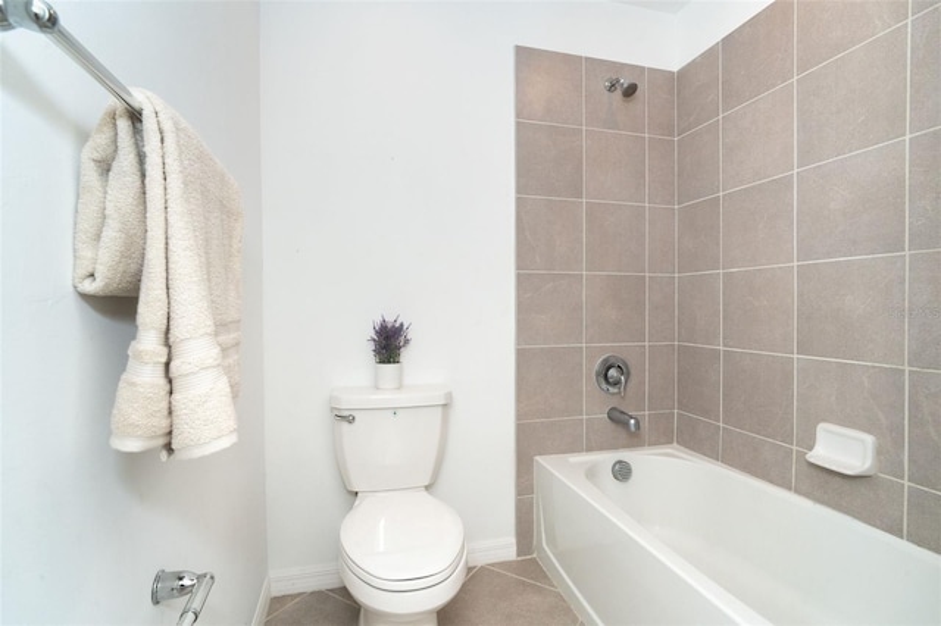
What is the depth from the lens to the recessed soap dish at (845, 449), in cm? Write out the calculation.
Opposite edges: (807, 452), (876, 470)
Physical span across the view ~ 20.8 cm
Span in the image = sqrt((876 - 807)**2 + (470 - 452)**2) = 71 px
Focal length ~ 410 px
Depth = focal length * physical span / span in the image = 410 * 20.8 / 71 = 120.1 cm
